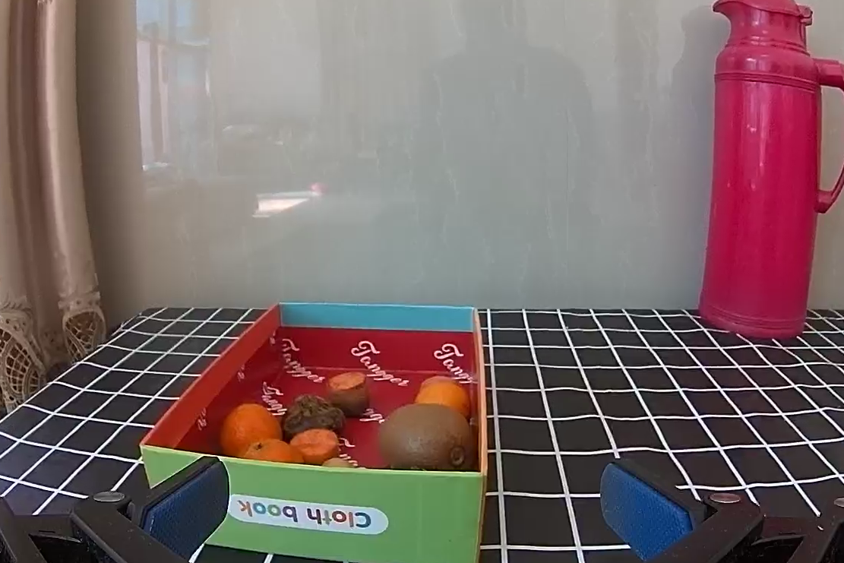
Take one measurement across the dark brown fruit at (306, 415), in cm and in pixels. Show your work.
Real size ≈ 3.7 cm
Endpoints: (283, 419), (340, 410)
Size in the image = √((340 − 283)² + (419 − 410)²) = 58 px
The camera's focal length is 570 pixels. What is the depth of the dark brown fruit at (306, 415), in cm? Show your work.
Depth = focal length × real size ÷ size in the image = 570 × 3.7 ÷ 58 = 36.4 cm
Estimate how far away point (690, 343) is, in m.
0.521
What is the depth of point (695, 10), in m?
0.534
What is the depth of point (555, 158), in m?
0.610
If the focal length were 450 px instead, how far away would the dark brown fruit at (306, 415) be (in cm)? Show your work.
Depth = focal length × real size ÷ size in the image = 450 × 3.7 ÷ 58 = 28.7 cm
